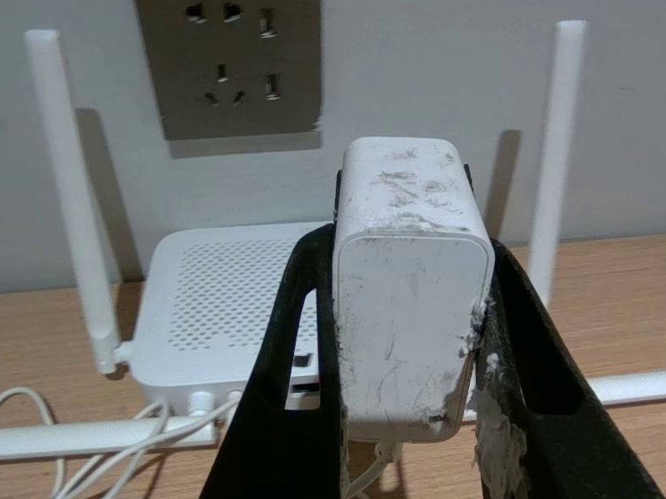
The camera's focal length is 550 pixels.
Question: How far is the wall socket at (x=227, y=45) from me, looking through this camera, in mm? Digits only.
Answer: 264

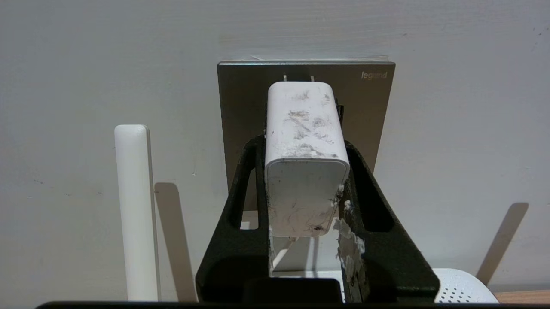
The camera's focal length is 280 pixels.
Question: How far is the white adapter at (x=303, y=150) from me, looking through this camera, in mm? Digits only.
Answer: 99

